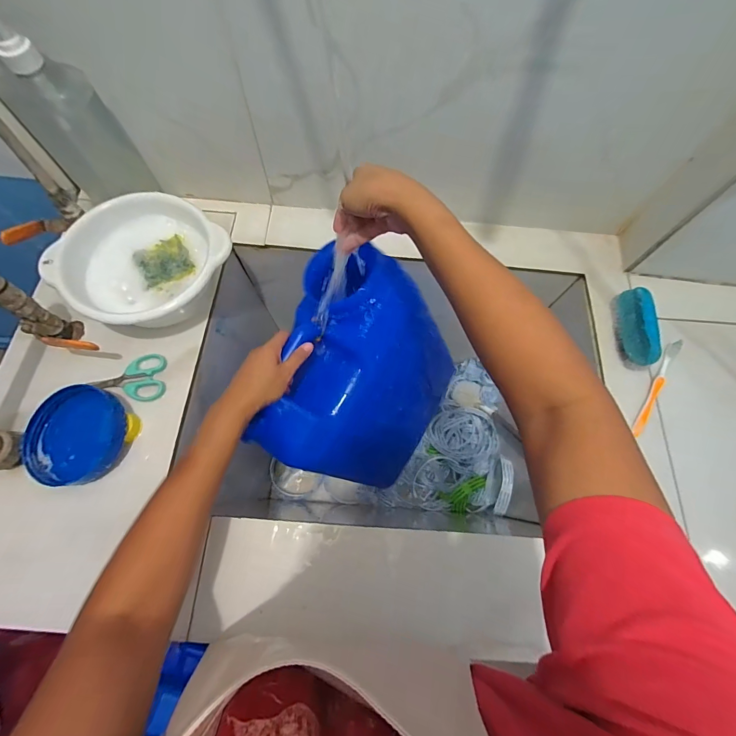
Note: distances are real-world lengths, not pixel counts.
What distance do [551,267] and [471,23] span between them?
0.356 meters

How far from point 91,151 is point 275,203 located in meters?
0.247

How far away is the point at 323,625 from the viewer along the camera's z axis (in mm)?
418

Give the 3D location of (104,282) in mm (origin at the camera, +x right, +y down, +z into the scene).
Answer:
(-351, -114, 482)

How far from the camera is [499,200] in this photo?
56.3 cm

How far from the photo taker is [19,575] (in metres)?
0.471

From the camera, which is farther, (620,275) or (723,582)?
(723,582)

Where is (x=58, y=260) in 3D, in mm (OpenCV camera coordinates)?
(-404, -140, 471)

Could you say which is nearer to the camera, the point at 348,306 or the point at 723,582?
the point at 348,306

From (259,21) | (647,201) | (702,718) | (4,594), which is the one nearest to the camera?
(702,718)

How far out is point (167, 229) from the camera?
0.530m

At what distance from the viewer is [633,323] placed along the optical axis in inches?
20.71

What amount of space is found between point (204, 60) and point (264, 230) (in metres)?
0.220

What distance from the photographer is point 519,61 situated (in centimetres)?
39.6

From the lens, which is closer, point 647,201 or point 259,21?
point 259,21

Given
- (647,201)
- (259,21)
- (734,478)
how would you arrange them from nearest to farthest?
(259,21) < (647,201) < (734,478)

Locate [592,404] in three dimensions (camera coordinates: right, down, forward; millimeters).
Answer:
(147, 24, 236)

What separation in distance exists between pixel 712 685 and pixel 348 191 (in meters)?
0.392

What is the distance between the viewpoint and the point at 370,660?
16.03 inches

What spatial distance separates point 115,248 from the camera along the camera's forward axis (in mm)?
505

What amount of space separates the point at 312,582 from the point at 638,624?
0.363 metres

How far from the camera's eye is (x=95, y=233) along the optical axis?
0.498m

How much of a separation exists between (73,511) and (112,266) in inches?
13.75
